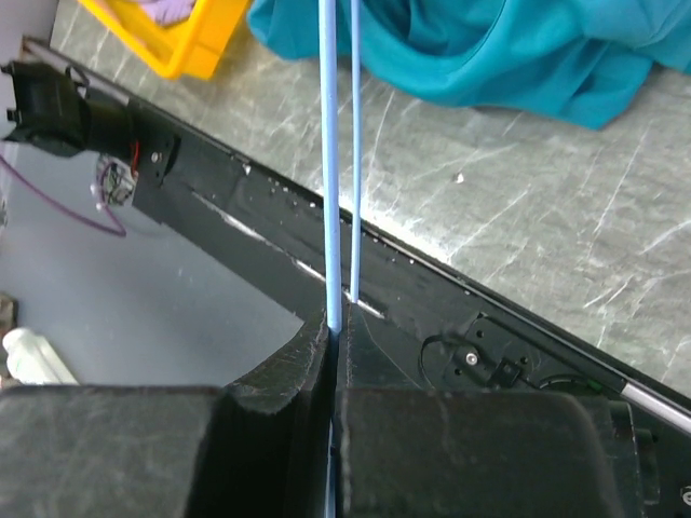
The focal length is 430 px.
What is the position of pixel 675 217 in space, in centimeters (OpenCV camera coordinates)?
(23.1, -2.8, 30.2)

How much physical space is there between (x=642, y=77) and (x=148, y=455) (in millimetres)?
359

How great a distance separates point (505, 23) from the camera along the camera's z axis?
0.236m

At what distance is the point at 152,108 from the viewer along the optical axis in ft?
1.792

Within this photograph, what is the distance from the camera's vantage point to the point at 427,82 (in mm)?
296

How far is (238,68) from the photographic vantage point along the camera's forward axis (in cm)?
48.0

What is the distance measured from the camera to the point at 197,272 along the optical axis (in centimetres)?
52.0

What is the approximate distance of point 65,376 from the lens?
0.660 m

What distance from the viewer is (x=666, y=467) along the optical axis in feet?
1.002

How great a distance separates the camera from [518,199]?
35.0 cm

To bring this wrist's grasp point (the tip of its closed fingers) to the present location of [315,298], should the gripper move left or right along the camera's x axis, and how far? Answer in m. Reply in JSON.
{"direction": "left", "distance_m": 0.034}

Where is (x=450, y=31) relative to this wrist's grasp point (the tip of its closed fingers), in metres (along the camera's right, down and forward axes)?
(0.075, -0.180, 0.152)

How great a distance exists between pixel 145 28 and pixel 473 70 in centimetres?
46.7

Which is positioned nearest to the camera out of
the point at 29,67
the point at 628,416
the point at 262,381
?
the point at 262,381

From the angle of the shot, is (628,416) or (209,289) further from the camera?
(209,289)

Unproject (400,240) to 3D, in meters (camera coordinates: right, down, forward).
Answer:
(0.043, -0.016, 0.400)

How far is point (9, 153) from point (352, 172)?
67.2 cm

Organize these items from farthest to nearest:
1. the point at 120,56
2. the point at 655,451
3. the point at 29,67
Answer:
the point at 120,56, the point at 29,67, the point at 655,451

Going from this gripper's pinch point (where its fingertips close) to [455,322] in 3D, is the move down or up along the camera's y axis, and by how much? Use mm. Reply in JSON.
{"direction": "down", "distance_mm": 40}

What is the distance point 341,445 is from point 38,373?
0.806 m

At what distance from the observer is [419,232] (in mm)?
391

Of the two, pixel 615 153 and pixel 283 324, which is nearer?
pixel 615 153

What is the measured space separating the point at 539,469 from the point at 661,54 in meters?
0.350

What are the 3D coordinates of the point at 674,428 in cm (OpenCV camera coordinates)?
(23.3, 12.5, 30.5)

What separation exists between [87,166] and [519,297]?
0.616 metres

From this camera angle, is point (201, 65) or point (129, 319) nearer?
point (201, 65)

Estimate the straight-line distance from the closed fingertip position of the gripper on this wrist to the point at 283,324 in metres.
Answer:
0.328
